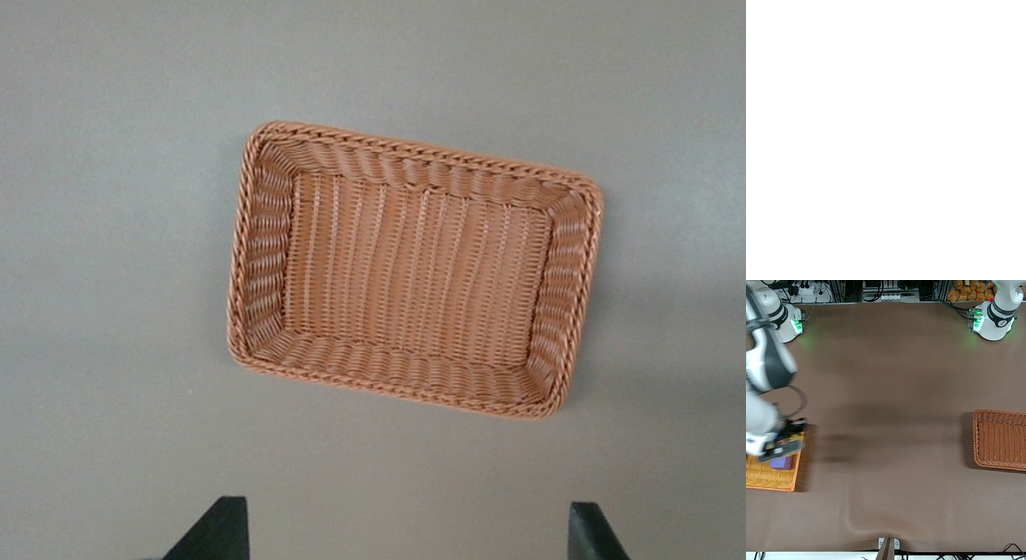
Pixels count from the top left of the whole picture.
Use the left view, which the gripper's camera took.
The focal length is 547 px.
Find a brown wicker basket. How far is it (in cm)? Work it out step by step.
Position in the image: (410, 149)
Opposite edges: (233, 239), (587, 303)
Span in pixels = √((587 - 233)² + (303 - 239)²) = 360 px
Actual span ≈ 34.7 cm
Distance from the camera = focal length × actual span / span in pixels = 547 × 34.7 / 360 = 52.7 cm
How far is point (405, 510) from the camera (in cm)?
63.5
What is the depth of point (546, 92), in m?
0.56
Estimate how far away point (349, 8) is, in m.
0.55
